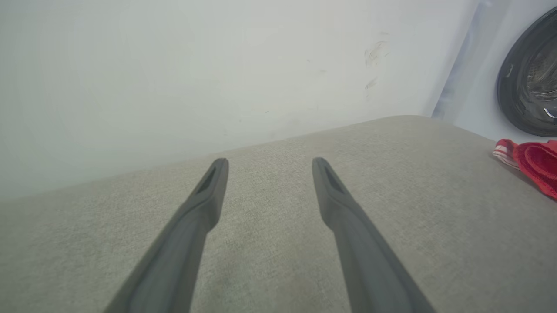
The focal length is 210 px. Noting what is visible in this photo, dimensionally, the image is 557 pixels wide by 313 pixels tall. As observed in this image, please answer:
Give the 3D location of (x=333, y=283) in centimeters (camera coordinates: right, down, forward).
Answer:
(4.0, 9.6, 15.0)

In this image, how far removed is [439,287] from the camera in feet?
0.489

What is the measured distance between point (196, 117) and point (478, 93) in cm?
105.7

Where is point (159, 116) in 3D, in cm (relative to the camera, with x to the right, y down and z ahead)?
(-23.1, -6.3, 41.5)

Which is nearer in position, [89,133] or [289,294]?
[289,294]

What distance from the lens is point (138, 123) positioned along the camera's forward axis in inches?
15.85

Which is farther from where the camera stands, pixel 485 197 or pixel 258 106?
pixel 258 106

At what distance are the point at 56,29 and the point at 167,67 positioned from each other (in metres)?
0.155

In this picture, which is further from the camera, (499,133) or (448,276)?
(499,133)

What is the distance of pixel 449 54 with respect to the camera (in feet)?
2.590

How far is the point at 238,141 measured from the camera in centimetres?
53.0

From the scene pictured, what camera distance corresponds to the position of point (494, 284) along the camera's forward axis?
0.495 ft

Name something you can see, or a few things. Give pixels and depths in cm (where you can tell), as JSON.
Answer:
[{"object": "white wall", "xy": [195, 78], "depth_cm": 41.6}, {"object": "garment", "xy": [533, 163]}]

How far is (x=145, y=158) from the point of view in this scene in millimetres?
437

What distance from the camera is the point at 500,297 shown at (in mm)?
143

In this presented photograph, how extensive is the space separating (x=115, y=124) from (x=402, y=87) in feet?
2.742

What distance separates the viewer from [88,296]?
136 mm

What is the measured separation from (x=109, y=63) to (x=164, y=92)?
9.3 cm
